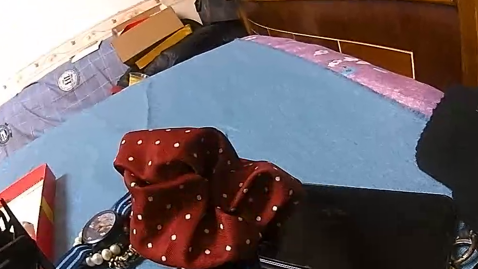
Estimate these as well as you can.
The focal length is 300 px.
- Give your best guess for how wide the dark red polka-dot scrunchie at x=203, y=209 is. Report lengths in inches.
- 2.3 in
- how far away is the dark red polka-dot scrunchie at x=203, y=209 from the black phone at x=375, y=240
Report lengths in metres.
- It comes to 0.119 m.
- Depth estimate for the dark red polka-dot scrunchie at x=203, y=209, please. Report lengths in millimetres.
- Approximately 98 mm.
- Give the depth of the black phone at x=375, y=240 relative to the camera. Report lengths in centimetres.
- It's about 15.9 cm away.
